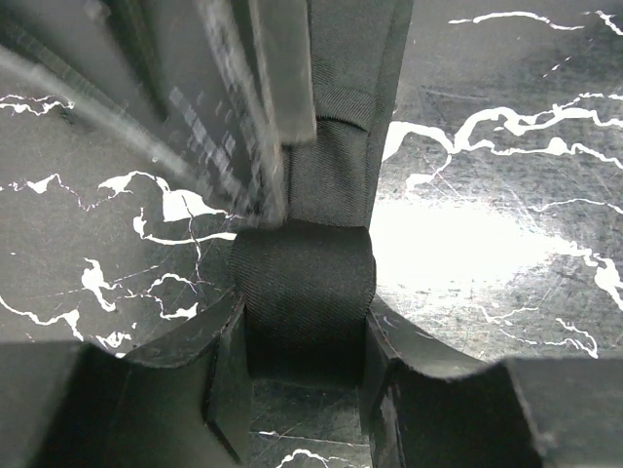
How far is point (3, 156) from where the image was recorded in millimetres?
162

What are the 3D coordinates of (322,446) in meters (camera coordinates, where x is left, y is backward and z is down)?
(-0.004, -0.152, 0.084)

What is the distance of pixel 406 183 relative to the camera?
155mm

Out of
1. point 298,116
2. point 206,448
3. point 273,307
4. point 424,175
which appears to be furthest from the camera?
point 424,175

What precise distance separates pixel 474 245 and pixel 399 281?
0.034 metres

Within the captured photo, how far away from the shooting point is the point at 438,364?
0.070 metres

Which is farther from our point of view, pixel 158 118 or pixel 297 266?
pixel 297 266

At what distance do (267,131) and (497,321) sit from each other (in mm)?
122

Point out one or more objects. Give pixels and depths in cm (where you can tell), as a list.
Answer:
- tie [341, 107]
- roll [304, 278]: 11.3 cm

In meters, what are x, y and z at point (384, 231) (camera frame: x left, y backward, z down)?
(-0.029, -0.155, -0.002)

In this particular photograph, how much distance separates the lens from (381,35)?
15.5 centimetres

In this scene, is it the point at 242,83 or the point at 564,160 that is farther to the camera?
the point at 564,160

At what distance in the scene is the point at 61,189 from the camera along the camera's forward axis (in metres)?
0.160

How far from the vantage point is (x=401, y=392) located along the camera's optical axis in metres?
0.066

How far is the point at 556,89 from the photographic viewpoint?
155 mm

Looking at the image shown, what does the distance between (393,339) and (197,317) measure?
0.166 feet

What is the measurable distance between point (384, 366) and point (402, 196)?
90mm

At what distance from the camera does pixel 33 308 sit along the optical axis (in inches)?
6.23
